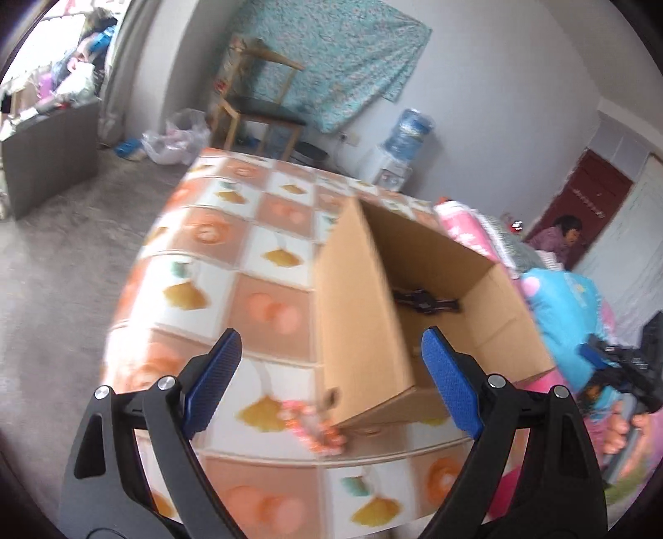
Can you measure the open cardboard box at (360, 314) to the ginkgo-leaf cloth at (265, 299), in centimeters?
11.0 centimeters
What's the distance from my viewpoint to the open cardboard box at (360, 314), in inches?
7.7 inches
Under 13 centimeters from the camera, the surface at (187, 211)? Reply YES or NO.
NO
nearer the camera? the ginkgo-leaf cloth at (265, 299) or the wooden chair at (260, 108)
the ginkgo-leaf cloth
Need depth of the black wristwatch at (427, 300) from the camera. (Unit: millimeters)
376 millimeters
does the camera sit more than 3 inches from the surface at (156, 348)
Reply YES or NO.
YES
